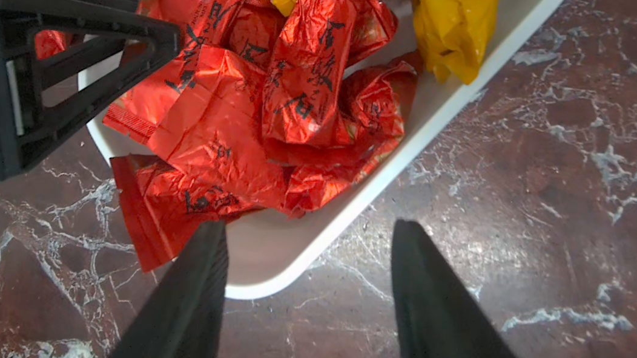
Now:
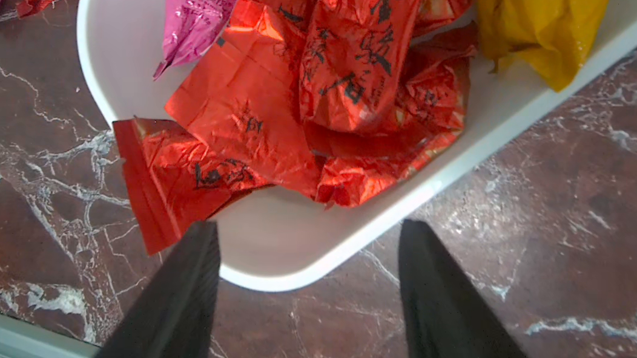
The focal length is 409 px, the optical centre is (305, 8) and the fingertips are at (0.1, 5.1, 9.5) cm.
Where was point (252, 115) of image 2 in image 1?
[221, 143]
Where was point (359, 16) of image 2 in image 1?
[311, 47]
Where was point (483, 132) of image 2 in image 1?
[416, 131]
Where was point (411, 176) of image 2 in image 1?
[363, 179]
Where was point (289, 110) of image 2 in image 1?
[254, 137]
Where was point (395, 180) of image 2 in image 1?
[349, 183]
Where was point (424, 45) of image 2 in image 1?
[371, 67]
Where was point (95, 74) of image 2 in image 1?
[96, 122]
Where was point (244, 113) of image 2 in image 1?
[214, 142]
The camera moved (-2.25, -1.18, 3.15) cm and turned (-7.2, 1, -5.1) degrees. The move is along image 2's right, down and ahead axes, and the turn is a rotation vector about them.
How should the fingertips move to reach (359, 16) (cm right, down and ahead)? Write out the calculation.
In image 1: (311, 47)
Lens distortion: small
Without the rotation = (311, 47) rotated by (7.2, -1, 5.1) degrees = (303, -4)
Disparity in x = 303 − 359 = -56 px
Pixels from centre = 303 − 305 = -2 px
Depth = (focal length × move right − pixels from centre × move ahead) / disparity = (409 × (-2.25) − (-2) × 3.15) / (-56) = (-920.25 − (-6.3)) / (-56) = -913.95 / (-56) = 16.3 cm
Right of the camera = (x − centre x) × depth / focal length = (359 − 305) × 16.3 / 409 = 2.2 cm
Down from the camera = (y − centre y) × depth / focal length = (16 − 8) × 16.3 / 409 = 0.3 cm
From the fingertips = (right, down, depth) − fingertips = (2.2, 0.3, 16.3) − (0.1, 5.1, 9.5) = (2.1, -4.8, 6.8) cm
If I closed now, would that point be between the fingertips? no
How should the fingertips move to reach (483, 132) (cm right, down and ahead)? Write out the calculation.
In image 1: (416, 131)
Lens distortion: small
Without the rotation = (416, 131) rotated by (7.2, -1, 5.1) degrees = (396, 85)
Disparity in x = 396 − 483 = -87 px
Pixels from centre = 396 − 305 = 91 px
Depth = (focal length × move right − pixels from centre × move ahead) / disparity = (409 × (-2.25) − 91 × 3.15) / (-87) = (-920.25 − 286.65) / (-87) = -1206.9 / (-87) = 13.9 cm
Right of the camera ≈ 6.1 cm
Down from the camera ≈ 3.9 cm
From the fingertips = (right, down, depth) − fingertips = (6.1, 3.9, 13.9) − (0.1, 5.1, 9.5) = (6.0, -1.2, 4.4) cm
If I closed now, would that point be between the fingertips? no
